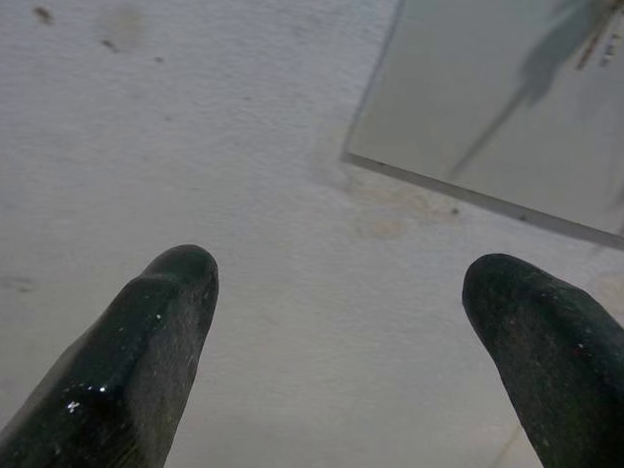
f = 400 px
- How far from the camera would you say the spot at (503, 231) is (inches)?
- Roughly 11.5 in from the viewpoint.
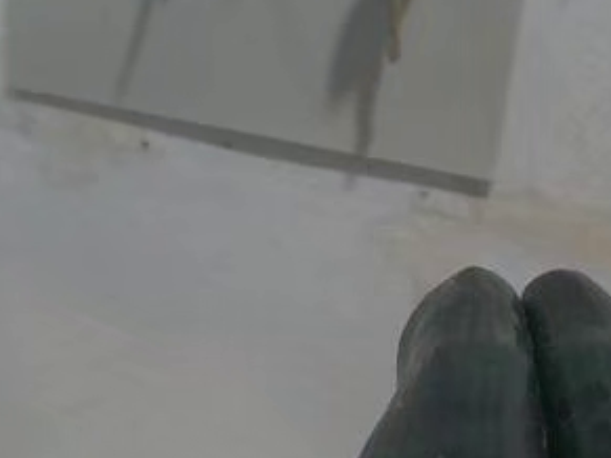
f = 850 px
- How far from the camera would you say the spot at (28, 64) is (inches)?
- Roughly 21.8 in from the viewpoint.
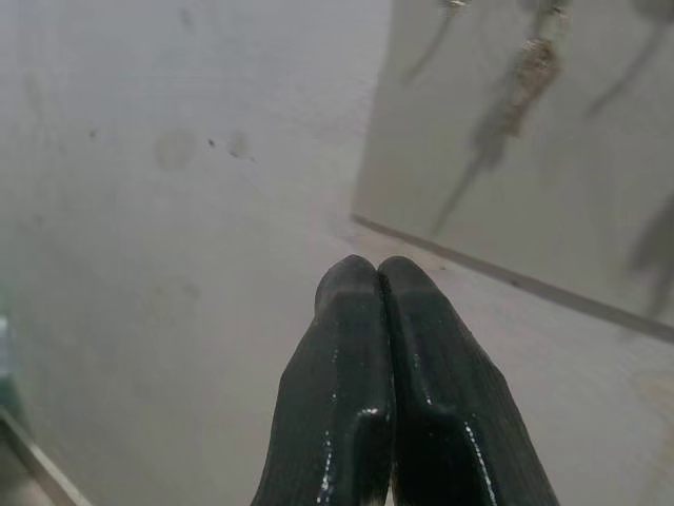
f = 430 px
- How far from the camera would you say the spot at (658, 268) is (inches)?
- Roughly 10.0 in from the viewpoint.
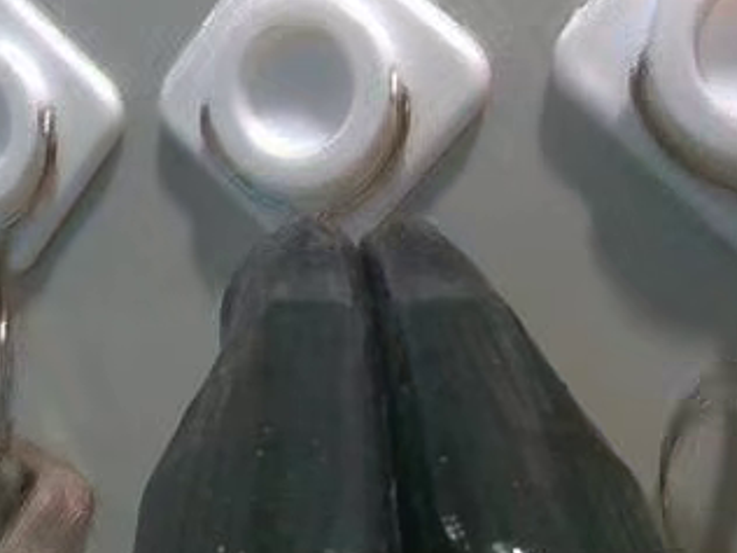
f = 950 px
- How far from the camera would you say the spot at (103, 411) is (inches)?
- Roughly 6.6 in from the viewpoint.
